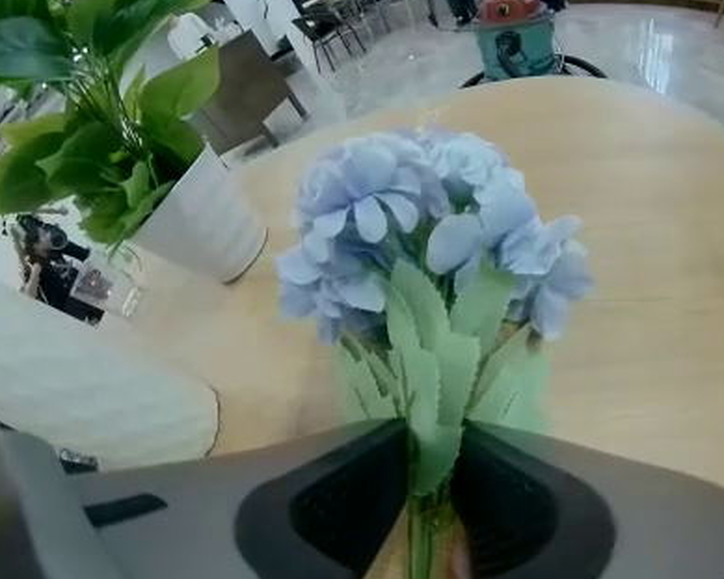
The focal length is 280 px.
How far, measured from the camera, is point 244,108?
1.700 metres

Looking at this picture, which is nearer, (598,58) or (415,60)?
(598,58)

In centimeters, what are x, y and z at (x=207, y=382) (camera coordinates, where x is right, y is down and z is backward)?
(-13.1, 7.6, -22.8)

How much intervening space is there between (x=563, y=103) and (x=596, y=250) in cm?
16.5

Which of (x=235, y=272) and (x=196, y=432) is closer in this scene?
(x=196, y=432)

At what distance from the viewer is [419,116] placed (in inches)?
10.51

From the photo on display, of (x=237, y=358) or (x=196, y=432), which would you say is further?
(x=237, y=358)

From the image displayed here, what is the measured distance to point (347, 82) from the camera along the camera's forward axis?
6.958ft

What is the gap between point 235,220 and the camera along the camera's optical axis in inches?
9.80

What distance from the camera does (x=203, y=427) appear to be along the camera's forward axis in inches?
7.33

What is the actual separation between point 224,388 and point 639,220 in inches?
12.07

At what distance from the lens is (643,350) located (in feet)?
0.281

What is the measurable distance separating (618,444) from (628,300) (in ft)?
0.226

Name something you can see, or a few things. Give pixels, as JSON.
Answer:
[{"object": "flowers", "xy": [427, 229]}]

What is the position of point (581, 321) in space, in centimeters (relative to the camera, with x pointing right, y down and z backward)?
(10.4, 1.6, -10.8)

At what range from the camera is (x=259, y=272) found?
0.848 feet

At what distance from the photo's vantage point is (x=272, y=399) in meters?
0.182

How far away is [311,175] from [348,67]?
3.187m
